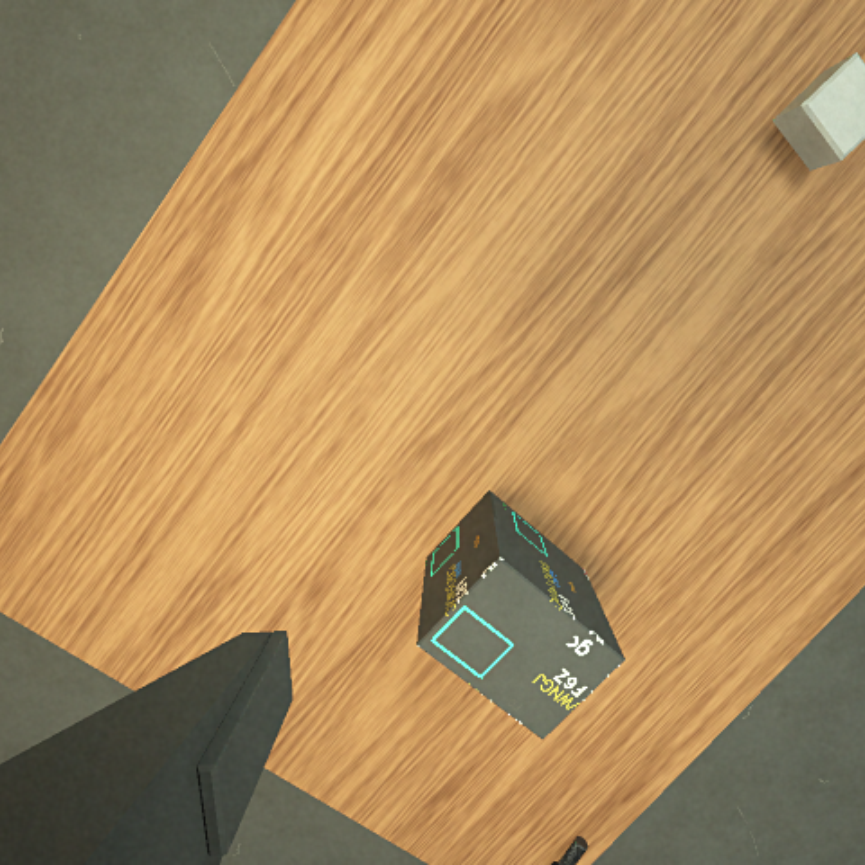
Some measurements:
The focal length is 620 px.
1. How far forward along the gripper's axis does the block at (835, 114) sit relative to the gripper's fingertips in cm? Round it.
17 centimetres
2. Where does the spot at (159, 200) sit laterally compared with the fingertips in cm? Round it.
15 centimetres to the left
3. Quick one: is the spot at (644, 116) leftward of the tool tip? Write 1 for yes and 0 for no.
0
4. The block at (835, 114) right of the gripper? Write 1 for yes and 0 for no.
1
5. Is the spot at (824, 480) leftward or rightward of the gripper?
right
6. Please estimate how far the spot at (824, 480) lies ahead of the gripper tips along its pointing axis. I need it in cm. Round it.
20 centimetres
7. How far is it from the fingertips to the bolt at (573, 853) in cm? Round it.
31 centimetres
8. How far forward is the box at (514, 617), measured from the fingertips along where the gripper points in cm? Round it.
12 centimetres
